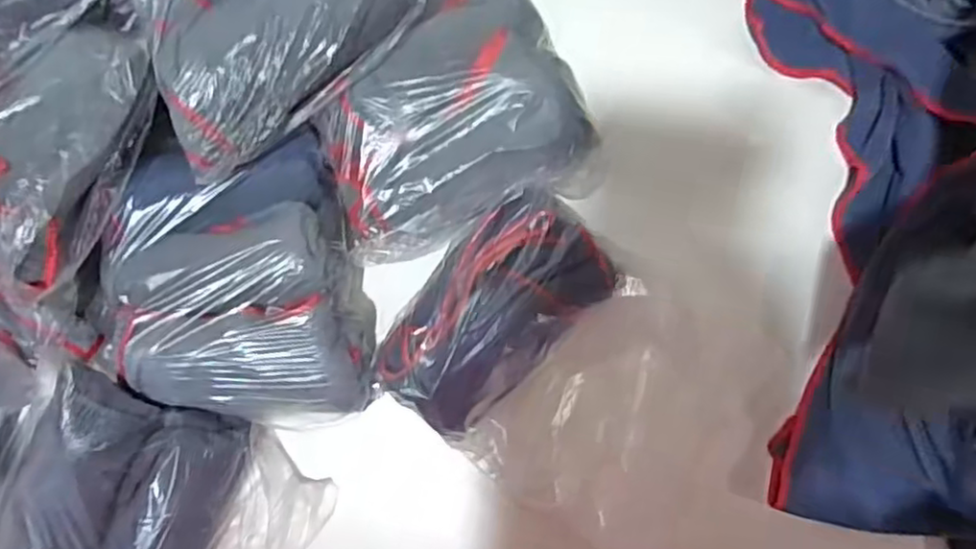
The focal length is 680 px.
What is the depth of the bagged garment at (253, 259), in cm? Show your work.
Edges: (297, 129), (297, 420)
Actual size ≈ 21.1 cm
Size in the image = 420 - 129 = 291 px
Distance from the camera = focal length × actual size / size in the image = 680 × 21.1 / 291 = 49.3 cm
